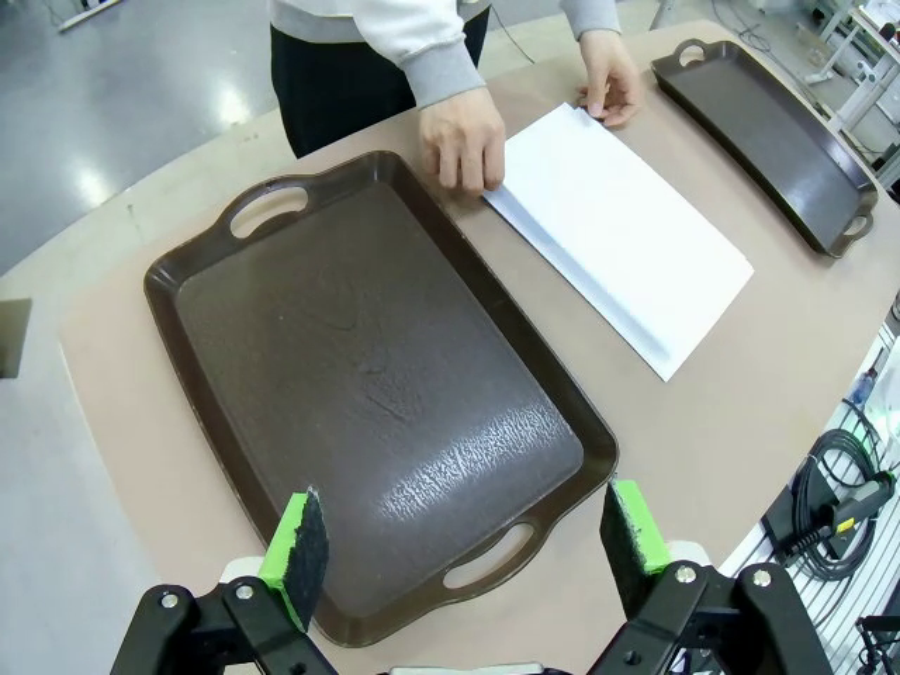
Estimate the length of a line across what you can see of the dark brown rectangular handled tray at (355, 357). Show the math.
Real size ≈ 28.8 cm
Edges: (231, 481), (507, 297)
Size in the image = √((507 - 231)² + (481 - 297)²) = 332 px
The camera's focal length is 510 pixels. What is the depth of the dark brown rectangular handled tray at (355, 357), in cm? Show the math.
Depth = focal length × real size / size in the image = 510 × 28.8 / 332 = 44.2 cm
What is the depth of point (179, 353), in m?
0.408
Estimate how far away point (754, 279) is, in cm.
54.3
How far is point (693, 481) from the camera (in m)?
0.447
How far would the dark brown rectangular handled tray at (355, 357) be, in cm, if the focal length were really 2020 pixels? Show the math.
Depth = focal length × real size / size in the image = 2020 × 28.8 / 332 = 175.2 cm
